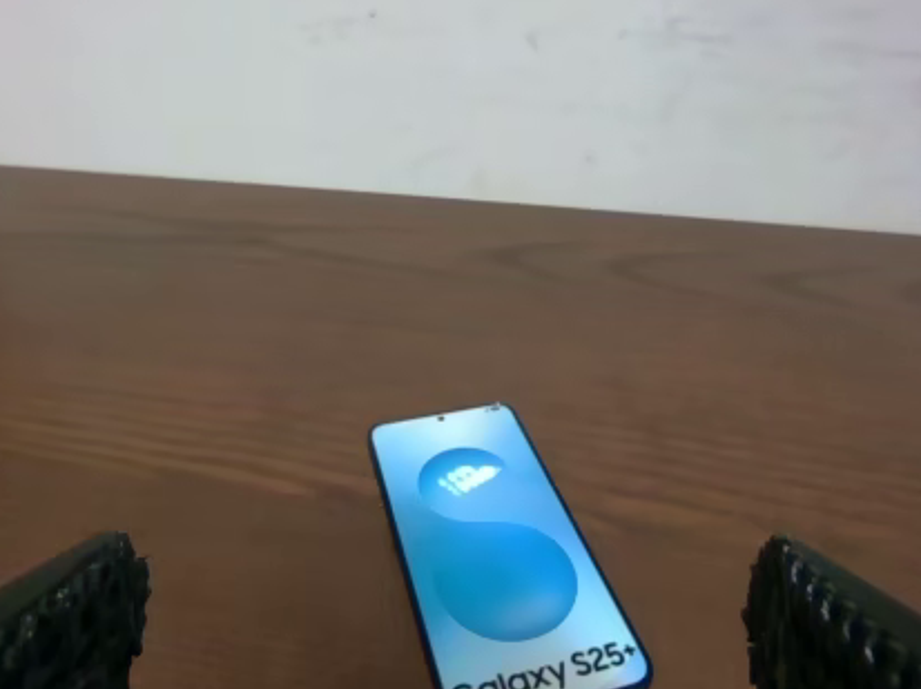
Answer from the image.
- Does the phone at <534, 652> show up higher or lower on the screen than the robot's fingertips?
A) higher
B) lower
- B
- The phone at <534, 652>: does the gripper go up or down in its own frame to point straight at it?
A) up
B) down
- B
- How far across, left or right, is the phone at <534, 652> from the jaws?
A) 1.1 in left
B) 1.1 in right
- B
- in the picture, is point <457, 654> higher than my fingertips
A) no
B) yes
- A
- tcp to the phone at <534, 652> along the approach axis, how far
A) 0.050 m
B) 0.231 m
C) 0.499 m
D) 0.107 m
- D
